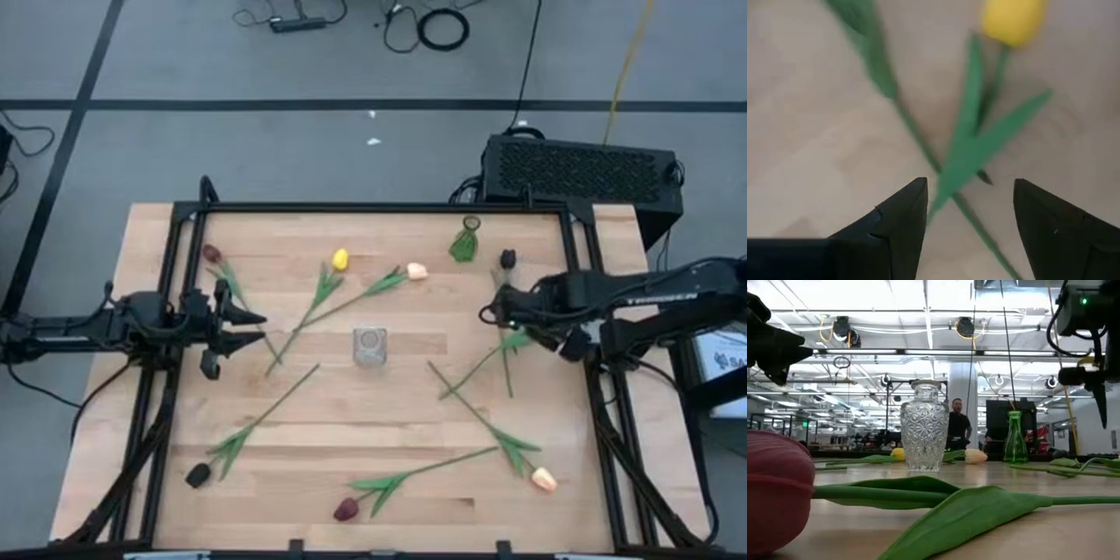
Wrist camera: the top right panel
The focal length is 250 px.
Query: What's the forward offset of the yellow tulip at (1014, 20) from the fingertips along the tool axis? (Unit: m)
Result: 0.052
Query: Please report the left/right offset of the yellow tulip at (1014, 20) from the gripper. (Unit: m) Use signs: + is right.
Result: 0.024
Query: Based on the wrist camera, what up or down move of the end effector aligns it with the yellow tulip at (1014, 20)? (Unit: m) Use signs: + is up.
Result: 0.070
